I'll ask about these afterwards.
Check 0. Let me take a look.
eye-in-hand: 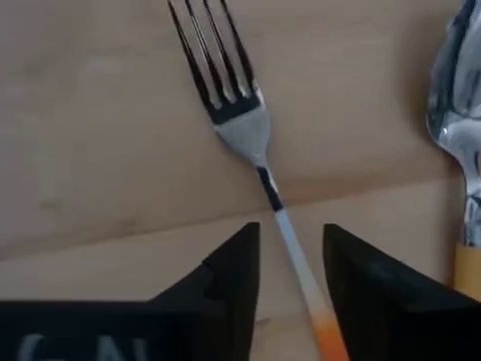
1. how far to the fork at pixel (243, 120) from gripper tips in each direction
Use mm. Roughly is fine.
Left 19 millimetres, up 36 millimetres, forward 24 millimetres.
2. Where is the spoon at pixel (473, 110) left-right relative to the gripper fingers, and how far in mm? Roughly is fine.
Right 71 millimetres.
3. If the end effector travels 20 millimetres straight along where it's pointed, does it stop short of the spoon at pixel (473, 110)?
Yes.
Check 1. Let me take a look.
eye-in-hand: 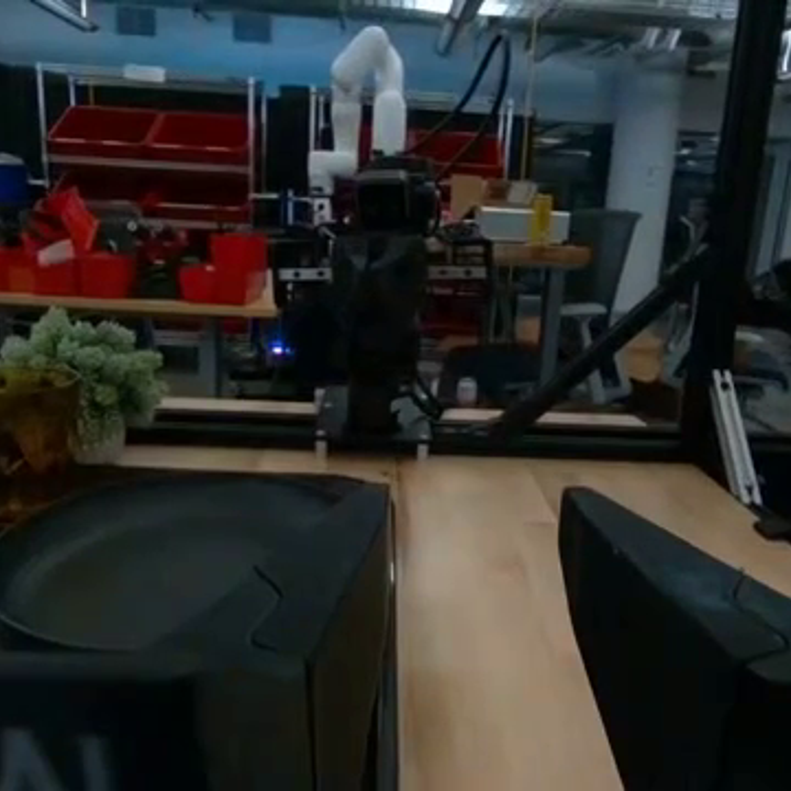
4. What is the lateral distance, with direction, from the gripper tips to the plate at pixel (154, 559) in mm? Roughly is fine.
Left 201 millimetres.
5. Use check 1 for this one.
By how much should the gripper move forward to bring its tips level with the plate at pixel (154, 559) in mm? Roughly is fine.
Roughly 336 millimetres.
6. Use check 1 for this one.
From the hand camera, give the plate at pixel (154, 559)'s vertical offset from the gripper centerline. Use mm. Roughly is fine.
Down 220 millimetres.
